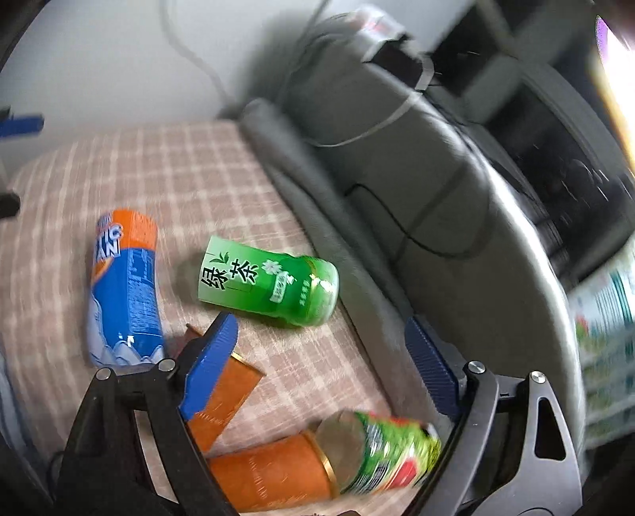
Estimate the green tea cup's real width, not how big it looks in the image. (in millimeters) Reply in plain English. Measured across, the green tea cup comes to 53 millimetres.
